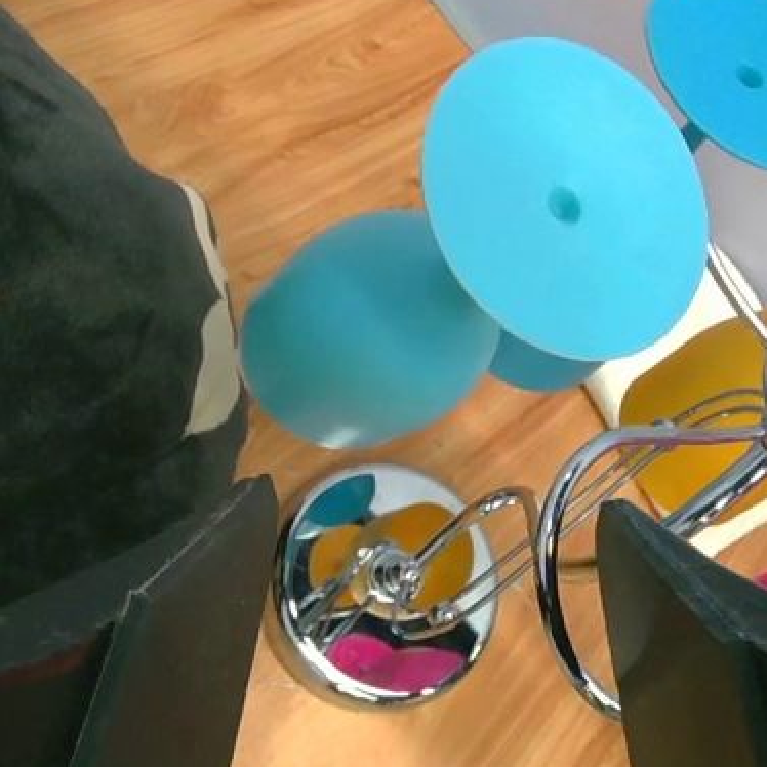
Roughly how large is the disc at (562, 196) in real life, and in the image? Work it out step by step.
Real size ≈ 7.4 cm
Edges: (470, 58), (658, 340)
Apparent size = √((658 − 470)² + (340 − 58)²) = 339 px
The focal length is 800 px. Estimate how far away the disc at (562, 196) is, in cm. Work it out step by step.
Distance from the camera = focal length × real size ÷ apparent size = 800 × 7.4 ÷ 339 = 17.5 cm
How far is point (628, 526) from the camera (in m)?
0.12
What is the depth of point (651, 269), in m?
0.18
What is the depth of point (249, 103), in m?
0.56
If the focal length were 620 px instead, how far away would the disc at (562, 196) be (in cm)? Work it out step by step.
Distance from the camera = focal length × real size ÷ apparent size = 620 × 7.4 ÷ 339 = 13.5 cm
